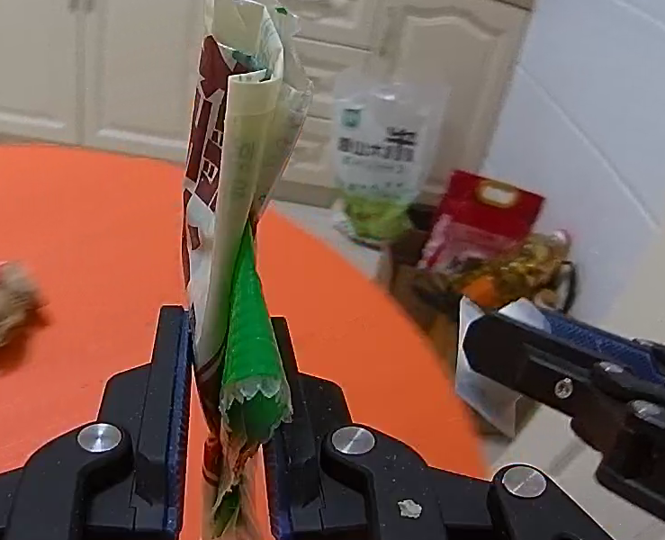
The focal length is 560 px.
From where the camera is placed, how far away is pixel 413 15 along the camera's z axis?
145.9 cm

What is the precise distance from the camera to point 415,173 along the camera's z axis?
5.404 feet

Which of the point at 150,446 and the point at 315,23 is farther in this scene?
the point at 315,23

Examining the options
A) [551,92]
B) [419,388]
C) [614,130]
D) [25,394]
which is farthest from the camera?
[551,92]

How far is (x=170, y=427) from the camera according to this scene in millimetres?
83

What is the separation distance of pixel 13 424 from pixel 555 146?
1.273 meters

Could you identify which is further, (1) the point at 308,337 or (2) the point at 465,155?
(2) the point at 465,155

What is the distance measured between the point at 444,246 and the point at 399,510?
134.9 cm

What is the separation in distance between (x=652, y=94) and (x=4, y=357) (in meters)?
1.064

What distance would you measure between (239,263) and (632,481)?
133 mm

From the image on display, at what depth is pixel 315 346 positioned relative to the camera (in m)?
0.421

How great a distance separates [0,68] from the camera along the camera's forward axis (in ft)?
4.853

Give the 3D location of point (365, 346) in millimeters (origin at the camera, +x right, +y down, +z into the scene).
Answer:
(26, 57, 432)

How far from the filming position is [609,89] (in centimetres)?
105.1

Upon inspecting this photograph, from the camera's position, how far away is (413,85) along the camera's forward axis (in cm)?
155.5

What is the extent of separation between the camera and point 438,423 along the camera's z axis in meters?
0.387

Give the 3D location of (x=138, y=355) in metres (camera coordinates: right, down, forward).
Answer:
(-0.131, 0.061, 0.376)

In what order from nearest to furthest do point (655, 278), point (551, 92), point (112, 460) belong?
point (112, 460) < point (655, 278) < point (551, 92)

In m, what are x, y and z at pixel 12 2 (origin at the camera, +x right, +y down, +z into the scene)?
(-0.916, -0.771, 1.345)

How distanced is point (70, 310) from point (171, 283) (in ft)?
0.270

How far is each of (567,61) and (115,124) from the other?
130.9 cm

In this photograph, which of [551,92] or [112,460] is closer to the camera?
[112,460]

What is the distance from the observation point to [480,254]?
4.402 ft
